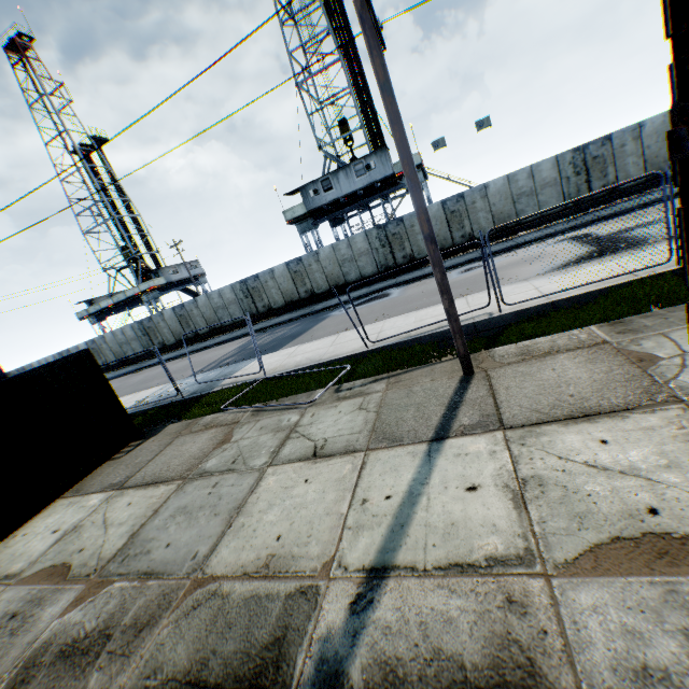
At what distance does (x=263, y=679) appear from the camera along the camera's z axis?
2932mm

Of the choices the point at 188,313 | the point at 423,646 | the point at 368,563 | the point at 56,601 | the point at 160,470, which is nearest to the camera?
the point at 423,646

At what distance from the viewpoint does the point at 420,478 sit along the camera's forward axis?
4.49m

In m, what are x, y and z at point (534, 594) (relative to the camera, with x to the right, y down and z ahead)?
(1.54, 2.03, 2.79)

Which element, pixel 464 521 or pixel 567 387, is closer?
pixel 464 521

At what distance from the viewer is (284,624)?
3314 mm

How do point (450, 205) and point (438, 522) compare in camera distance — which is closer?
point (438, 522)

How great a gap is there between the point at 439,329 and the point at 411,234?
13690mm

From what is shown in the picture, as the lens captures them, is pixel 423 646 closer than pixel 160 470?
Yes

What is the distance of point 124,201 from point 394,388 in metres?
50.3

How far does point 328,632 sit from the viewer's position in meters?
3.10

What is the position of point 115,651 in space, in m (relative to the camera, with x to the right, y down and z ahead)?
(-2.47, 3.32, 3.72)

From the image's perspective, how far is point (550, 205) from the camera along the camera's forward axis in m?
19.2

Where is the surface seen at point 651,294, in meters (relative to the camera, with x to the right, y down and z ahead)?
(6.18, -1.01, 6.92)

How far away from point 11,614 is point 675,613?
7.78m

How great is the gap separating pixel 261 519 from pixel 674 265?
33.5ft

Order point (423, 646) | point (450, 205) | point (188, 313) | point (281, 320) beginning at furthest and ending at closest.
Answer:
point (188, 313), point (281, 320), point (450, 205), point (423, 646)

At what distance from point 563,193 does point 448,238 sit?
20.8 ft

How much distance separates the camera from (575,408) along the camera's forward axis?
4.65 metres

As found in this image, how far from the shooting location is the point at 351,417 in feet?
22.1

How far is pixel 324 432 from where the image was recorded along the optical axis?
6574 mm

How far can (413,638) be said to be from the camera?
2.81 meters

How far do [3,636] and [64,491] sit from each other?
4.57m
